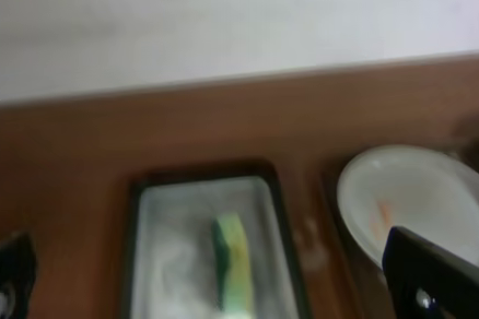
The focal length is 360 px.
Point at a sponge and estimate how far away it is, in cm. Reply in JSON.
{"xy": [234, 275], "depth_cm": 34.4}
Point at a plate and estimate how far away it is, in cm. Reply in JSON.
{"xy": [406, 187], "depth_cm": 45.2}
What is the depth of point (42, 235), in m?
0.450
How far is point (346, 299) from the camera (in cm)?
36.7
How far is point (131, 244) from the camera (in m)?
0.421
